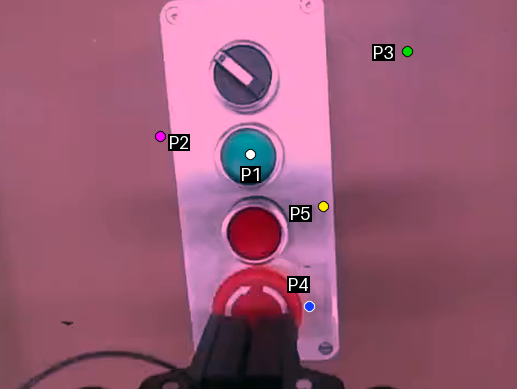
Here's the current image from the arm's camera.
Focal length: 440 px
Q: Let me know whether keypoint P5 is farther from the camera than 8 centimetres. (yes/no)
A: yes
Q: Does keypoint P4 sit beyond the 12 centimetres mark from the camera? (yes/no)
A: yes
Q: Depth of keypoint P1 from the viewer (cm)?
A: 18.5 centimetres
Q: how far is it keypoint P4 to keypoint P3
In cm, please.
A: 15.4 centimetres
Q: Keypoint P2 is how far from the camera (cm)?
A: 26.7 centimetres
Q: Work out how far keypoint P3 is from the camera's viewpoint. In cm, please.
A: 24.6 centimetres
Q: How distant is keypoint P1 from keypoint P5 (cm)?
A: 4.1 centimetres
